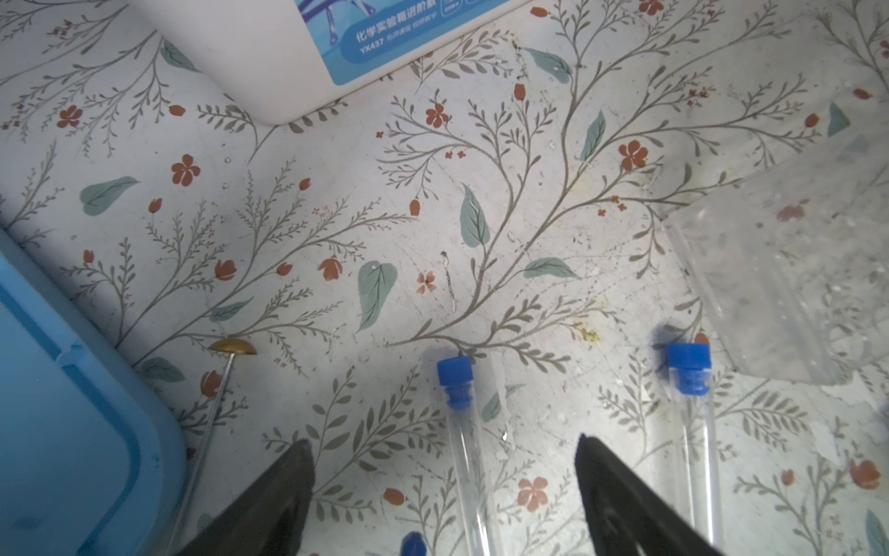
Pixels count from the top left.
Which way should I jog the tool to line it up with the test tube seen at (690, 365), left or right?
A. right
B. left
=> A
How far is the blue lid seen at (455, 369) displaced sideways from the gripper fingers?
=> 0.6 cm right
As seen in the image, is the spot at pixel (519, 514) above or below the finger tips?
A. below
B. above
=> A
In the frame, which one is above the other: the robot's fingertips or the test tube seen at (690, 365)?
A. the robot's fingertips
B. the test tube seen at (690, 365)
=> B
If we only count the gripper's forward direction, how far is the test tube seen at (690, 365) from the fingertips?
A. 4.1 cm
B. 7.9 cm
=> A
